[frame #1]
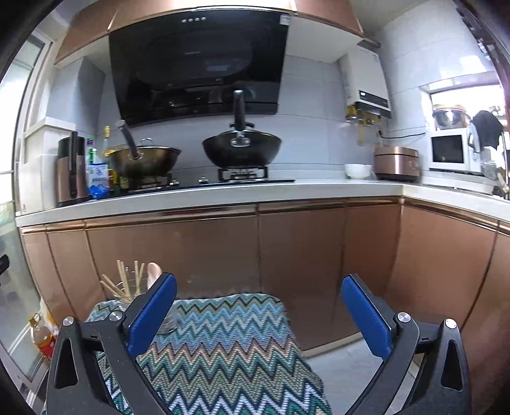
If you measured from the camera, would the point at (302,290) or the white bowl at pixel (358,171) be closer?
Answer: The point at (302,290) is nearer the lens.
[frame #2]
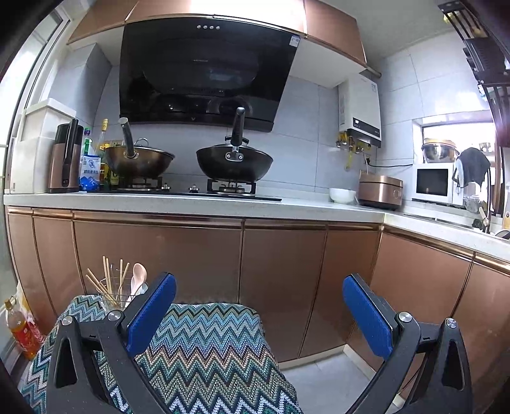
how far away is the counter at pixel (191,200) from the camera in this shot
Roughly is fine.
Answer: The depth is 50 centimetres.
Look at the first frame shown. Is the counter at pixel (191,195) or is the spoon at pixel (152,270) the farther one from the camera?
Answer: It's the counter.
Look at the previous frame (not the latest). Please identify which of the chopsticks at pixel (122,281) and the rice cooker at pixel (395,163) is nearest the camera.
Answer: Going with the chopsticks.
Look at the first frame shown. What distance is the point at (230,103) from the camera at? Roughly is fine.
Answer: 91 centimetres, roughly.
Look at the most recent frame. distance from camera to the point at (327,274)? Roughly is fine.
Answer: It's about 68 centimetres away.
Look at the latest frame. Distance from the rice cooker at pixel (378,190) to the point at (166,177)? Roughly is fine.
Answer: About 126 centimetres.
